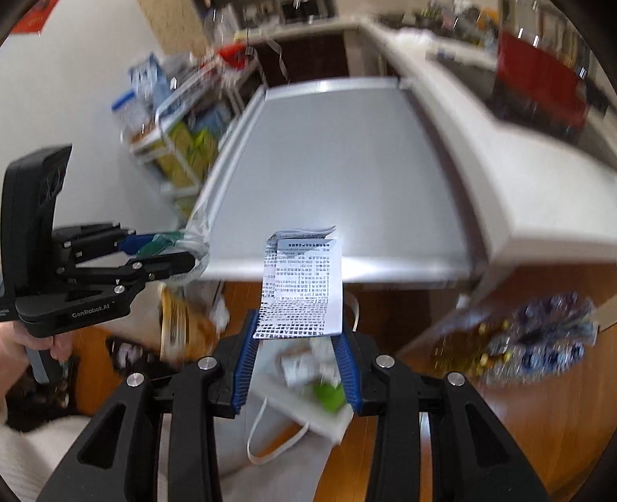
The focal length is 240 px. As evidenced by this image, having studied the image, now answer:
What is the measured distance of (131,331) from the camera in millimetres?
634

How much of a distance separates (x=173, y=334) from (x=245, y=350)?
2.682 feet

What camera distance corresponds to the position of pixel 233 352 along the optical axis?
81mm

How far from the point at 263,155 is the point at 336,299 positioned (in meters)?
0.362

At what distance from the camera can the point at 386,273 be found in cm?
24.8

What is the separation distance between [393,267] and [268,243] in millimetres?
164

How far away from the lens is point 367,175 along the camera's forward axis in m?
0.333

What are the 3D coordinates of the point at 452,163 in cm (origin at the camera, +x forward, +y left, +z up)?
(31.4, -22.7, 13.7)

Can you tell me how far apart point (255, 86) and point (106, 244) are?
1391mm

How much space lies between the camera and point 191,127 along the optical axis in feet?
2.478

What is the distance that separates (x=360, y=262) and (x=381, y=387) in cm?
19.8

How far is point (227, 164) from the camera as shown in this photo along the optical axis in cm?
40.6

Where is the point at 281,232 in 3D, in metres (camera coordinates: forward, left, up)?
(0.135, 0.015, 0.010)

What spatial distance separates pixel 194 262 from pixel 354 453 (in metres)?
0.917

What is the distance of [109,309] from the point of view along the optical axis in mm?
100

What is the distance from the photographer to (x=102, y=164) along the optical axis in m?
0.502

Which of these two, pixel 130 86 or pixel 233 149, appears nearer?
pixel 233 149

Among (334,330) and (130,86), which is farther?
(130,86)

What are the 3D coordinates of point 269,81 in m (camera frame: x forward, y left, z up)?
(1.238, 0.226, 1.064)

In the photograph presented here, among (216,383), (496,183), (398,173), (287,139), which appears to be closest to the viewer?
(216,383)

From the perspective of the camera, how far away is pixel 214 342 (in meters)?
0.942

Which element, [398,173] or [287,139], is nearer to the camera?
[398,173]

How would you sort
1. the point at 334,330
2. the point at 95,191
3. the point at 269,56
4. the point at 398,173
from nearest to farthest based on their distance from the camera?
the point at 334,330 → the point at 398,173 → the point at 95,191 → the point at 269,56
